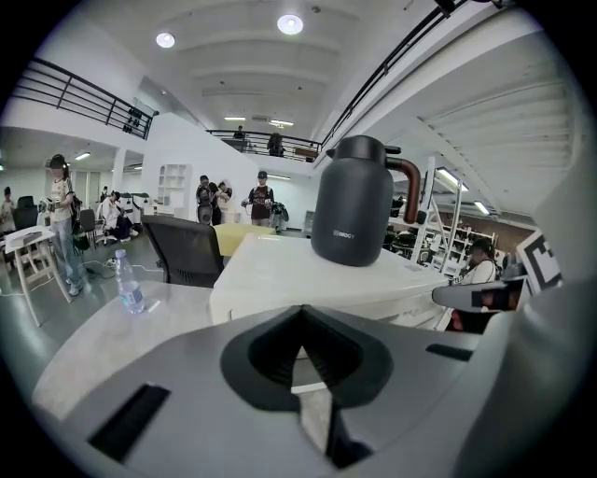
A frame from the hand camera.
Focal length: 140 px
Report the depth value at the point at <386, 308>. Measure in m. No need to be exact. Use a full sentence.
Seen from the camera, the point at <386, 308> lies at a depth of 0.16 metres.
Which is nearer to the camera, would you say: the point at <284, 266> or the point at <298, 145>? Use a full sentence.
Weighing the point at <284, 266> against the point at <298, 145> for camera distance, the nearer is the point at <284, 266>.
Depth estimate for the point at <346, 331>, please. Measure in m. No need to be exact. Use a full sentence.
As far as I can tell, the point at <346, 331> is 0.06 metres from the camera.
What is the depth value of the point at <209, 138>, in m? No need to be exact. Use a full sentence.
The picture puts the point at <209, 138> at a depth of 2.87 metres.
